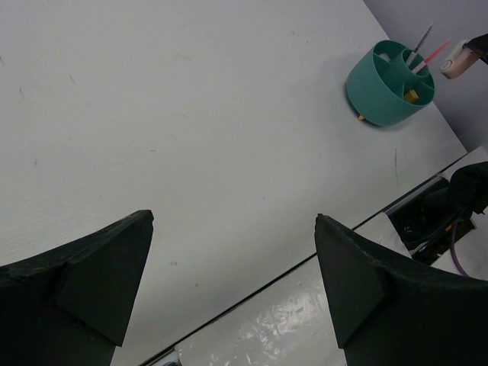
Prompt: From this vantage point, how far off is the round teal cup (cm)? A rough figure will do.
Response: 52 cm.

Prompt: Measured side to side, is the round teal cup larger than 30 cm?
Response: No.

